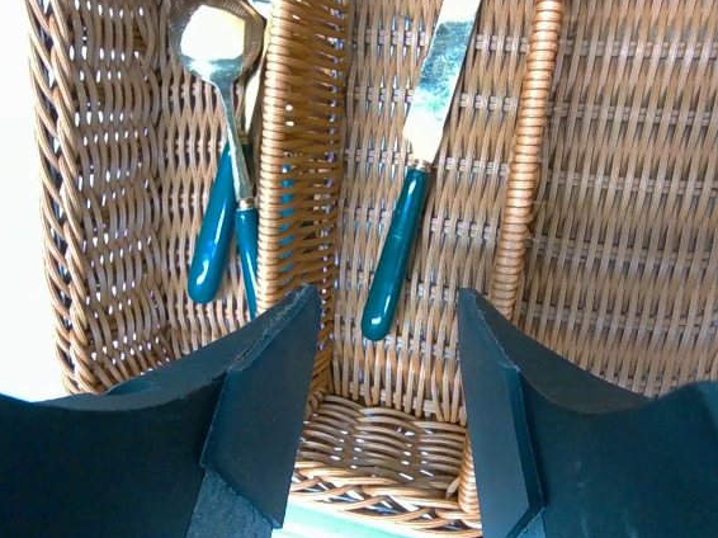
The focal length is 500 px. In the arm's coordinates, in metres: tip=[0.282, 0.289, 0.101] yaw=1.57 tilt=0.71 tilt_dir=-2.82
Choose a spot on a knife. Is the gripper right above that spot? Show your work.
Knife: at (438, 80)
Going straight down, the gripper lands at: (438, 243)
Gap right in the image ≈ 0.000 m
Gap up in the image ≈ 0.070 m
Image right, in the arm's axes = (cos(yaw), sin(yaw)) = (cos(1.57), sin(1.57)) = (0.001, 1.000)
Image up, in the arm's axes = (-sin(yaw), cos(yaw)) = (-1.000, 0.001)
Move = gap right × image right + gap up × image up = 0.000 × (0.001, 1.000) + 0.070 × (-1.000, 0.001) = (-0.070, 0.000) m
Goal = tip + move = (0.282, 0.289) + (-0.070, 0.000) = (0.212, 0.289) m
Length of the move = √((-0.070)² + 0.000²) = 0.070 m
Lined up (within 0.02 m)? 0.070 ≥ 0.02, so no
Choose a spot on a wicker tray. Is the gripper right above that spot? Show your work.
Wicker tray: at (652, 180)
Going straight down, the gripper lands at: (438, 243)
Gap right in the image ≈ 0.086 m
Gap up in the image ≈ 0.031 m
Image right, in the arm's axes = (cos(yaw), sin(yaw)) = (cos(1.57), sin(1.57)) = (0.001, 1.000)
Image up, in the arm's axes = (-sin(yaw), cos(yaw)) = (-1.000, 0.001)
Move = gap right × image right + gap up × image up = 0.086 × (0.001, 1.000) + 0.031 × (-1.000, 0.001) = (-0.031, 0.086) m
Goal = tip + move = (0.282, 0.289) + (-0.031, 0.086) = (0.251, 0.375) m
Length of the move = √((-0.031)² + 0.086²) = 0.091 m
Lined up (within 0.02 m)? 0.091 ≥ 0.02, so no
